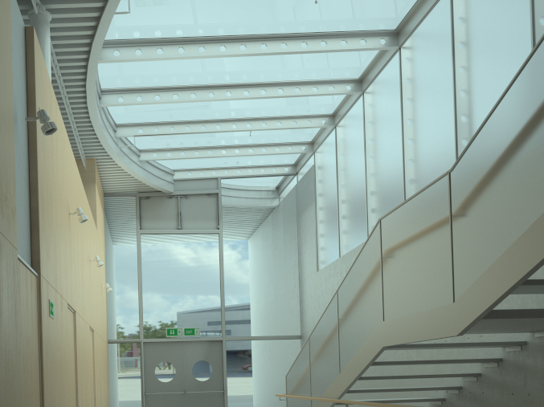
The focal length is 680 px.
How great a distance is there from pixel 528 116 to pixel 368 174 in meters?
7.83

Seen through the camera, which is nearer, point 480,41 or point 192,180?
point 480,41

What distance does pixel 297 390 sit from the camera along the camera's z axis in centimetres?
1013

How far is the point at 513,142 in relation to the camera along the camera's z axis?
15.1 feet

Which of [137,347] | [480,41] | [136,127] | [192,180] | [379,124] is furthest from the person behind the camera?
[192,180]

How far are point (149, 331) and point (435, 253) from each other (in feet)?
37.8

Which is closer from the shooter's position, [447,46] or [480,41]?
[480,41]

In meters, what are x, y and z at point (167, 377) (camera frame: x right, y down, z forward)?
(-2.49, 4.11, 15.85)

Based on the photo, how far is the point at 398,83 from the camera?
36.5ft

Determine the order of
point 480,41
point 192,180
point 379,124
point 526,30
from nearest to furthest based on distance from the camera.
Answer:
point 526,30, point 480,41, point 379,124, point 192,180

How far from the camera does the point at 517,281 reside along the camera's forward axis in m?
4.35

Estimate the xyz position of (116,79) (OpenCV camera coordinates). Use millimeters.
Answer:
(-2484, -1904, 11553)

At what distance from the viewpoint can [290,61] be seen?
11.7 metres

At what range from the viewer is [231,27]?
10.3 meters

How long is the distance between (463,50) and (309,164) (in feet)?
24.9

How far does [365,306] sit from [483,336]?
165cm

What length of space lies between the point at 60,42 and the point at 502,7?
5.10m

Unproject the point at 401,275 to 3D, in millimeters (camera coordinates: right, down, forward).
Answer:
(1169, 657, 6280)

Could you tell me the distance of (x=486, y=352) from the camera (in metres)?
7.76

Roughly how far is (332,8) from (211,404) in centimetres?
951

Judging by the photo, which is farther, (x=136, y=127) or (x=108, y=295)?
(x=108, y=295)

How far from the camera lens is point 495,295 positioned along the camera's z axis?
4594 mm

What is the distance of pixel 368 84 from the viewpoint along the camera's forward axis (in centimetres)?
1247
